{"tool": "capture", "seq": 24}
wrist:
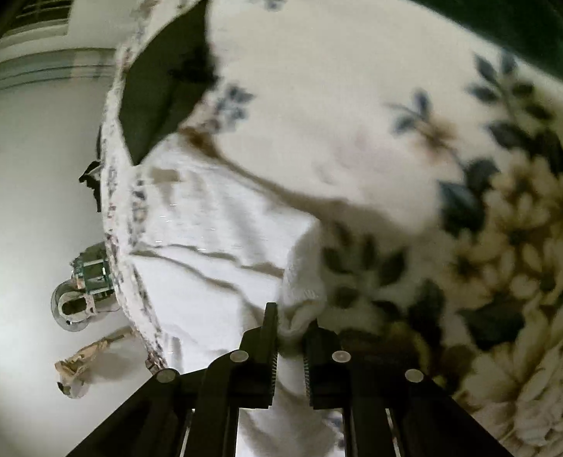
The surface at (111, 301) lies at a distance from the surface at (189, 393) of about 2.378 m.
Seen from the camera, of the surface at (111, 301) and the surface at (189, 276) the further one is the surface at (111, 301).
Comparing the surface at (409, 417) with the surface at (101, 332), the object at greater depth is the surface at (101, 332).
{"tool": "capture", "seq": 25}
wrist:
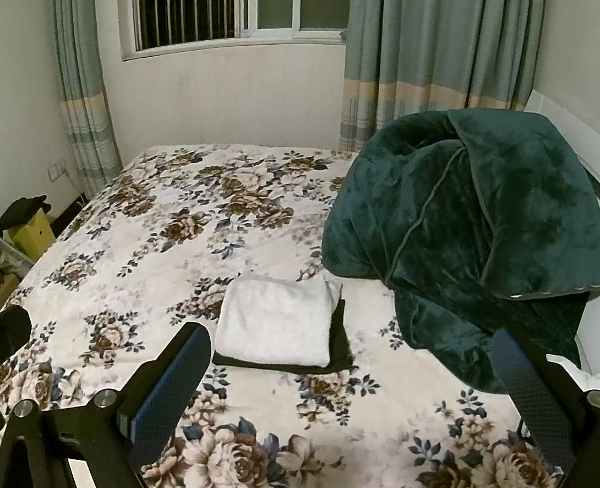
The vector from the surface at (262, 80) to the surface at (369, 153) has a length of 0.817 m.
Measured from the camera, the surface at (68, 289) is 0.869 m away.
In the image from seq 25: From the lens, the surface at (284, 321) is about 0.783 m away.
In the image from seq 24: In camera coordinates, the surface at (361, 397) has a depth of 0.052 m.
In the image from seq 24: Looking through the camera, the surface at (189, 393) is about 0.059 m away.
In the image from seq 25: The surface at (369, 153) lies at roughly 0.991 m from the camera.
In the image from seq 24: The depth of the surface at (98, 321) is 1.682 m.
